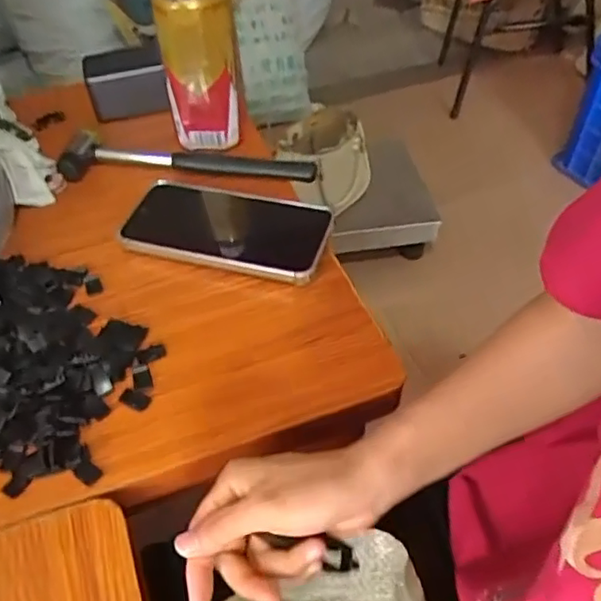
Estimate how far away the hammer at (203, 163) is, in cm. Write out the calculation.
Edge pixels: (56, 161), (315, 163)
Actual span parallel to the image plane ≈ 24.1 cm
Span in the image = √((315 − 56)² + (163 − 161)²) = 259 px
Focal length ≈ 610 px
Depth = focal length × actual span / span in the image = 610 × 24.1 / 259 = 56.8 cm
